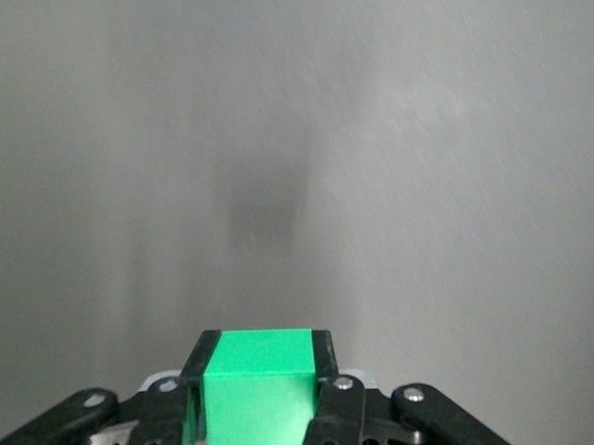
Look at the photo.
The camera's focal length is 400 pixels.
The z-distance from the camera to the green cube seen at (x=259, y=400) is 121 mm.
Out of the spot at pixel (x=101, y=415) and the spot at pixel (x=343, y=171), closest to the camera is the spot at pixel (x=101, y=415).
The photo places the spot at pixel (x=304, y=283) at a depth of 228 mm.
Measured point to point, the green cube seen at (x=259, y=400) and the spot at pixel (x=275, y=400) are 5 mm apart.
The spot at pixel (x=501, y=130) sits 211 mm from the camera.
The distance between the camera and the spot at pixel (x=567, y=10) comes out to 201 mm.
